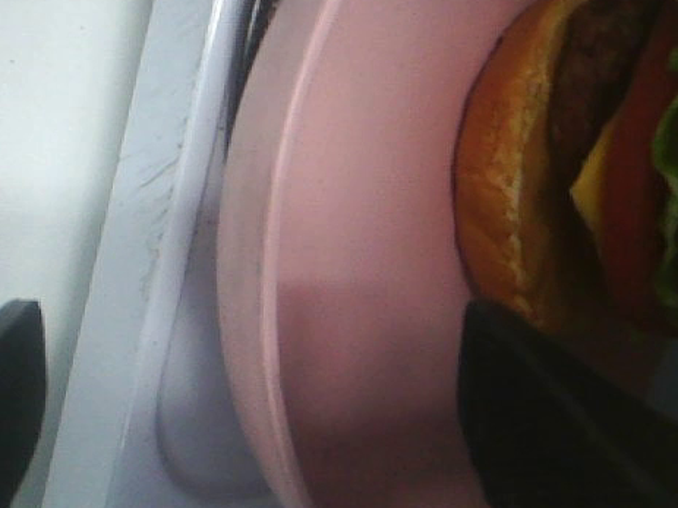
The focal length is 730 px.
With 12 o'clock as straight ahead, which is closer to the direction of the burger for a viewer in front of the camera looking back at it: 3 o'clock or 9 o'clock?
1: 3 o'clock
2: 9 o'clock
2
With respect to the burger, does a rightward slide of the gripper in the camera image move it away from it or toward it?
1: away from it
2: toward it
2
